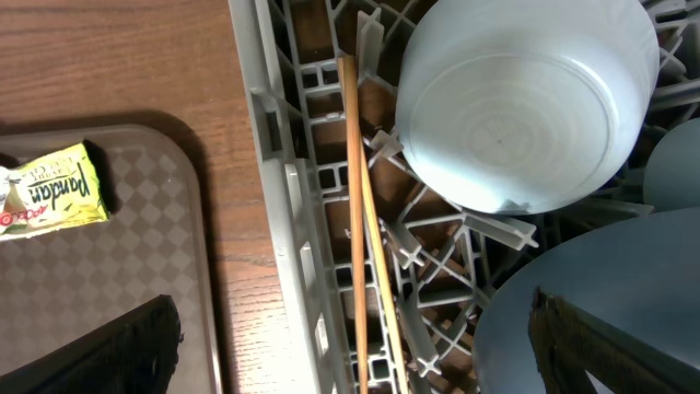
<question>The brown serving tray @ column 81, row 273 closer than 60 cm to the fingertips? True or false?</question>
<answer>True.</answer>
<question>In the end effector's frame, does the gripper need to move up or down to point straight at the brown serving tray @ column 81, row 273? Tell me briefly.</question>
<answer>Shift down.</answer>
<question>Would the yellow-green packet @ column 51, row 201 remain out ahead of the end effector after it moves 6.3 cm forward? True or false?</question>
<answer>True.</answer>
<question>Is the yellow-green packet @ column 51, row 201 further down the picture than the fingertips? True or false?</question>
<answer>False.</answer>
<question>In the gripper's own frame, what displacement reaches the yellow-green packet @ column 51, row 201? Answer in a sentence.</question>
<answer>The gripper should go 20.8 cm left, 3.5 cm down and 14.9 cm forward.</answer>
